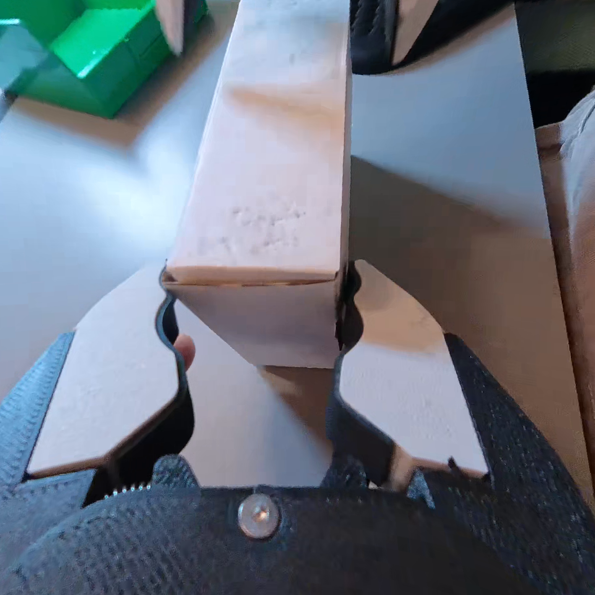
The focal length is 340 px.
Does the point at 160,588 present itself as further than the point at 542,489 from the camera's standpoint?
No

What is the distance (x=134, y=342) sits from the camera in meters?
0.08

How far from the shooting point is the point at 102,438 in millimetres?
61

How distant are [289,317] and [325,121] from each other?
67 mm

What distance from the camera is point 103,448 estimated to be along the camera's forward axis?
0.196 ft

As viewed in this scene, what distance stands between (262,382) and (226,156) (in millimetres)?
125

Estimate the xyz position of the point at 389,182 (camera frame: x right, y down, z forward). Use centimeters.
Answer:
(5.9, -7.7, 22.9)

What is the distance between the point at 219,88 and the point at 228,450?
0.17 metres

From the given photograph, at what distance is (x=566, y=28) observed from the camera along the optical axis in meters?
0.31

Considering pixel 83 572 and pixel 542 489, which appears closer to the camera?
pixel 83 572

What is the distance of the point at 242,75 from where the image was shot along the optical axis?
0.419 ft

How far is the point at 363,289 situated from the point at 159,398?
69 millimetres

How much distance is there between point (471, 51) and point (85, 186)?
34.3cm

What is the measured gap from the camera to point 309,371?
18.9cm

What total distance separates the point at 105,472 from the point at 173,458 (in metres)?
0.01

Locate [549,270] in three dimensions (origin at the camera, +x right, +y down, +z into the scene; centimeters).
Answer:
(12.5, -1.4, 18.6)

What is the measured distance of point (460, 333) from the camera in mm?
183

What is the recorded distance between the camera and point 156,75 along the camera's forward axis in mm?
352

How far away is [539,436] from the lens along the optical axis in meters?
0.07

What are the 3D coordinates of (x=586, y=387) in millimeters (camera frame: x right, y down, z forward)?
(129, 40, 171)
